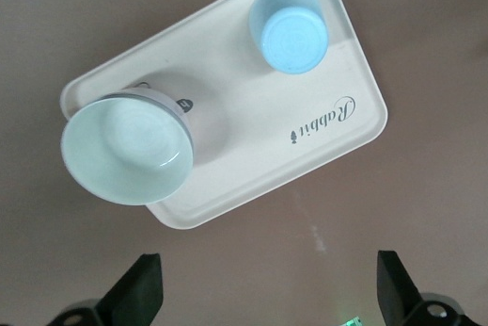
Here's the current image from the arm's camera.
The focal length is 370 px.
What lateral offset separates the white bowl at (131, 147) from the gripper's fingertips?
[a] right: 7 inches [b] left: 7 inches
[b] left: 7 inches
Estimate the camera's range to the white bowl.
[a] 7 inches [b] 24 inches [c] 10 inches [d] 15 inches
[d] 15 inches
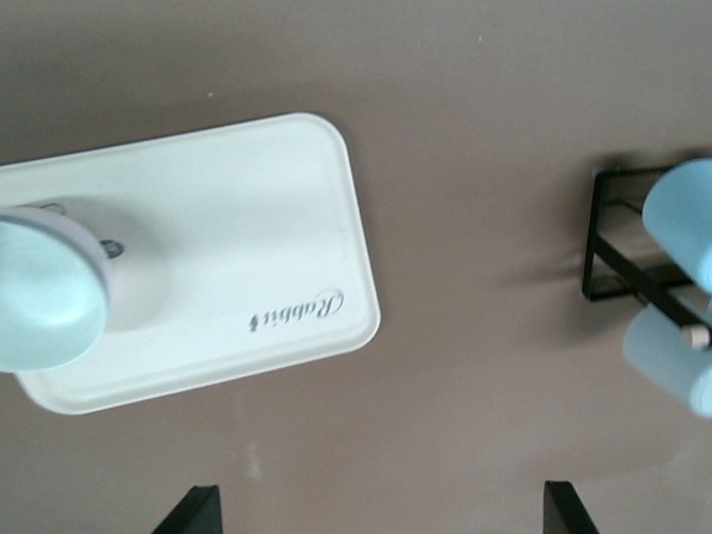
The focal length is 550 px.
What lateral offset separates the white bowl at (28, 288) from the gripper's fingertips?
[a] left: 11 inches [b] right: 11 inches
[a] left: 11 inches
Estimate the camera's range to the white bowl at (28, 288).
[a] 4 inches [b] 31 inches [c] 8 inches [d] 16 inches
[d] 16 inches
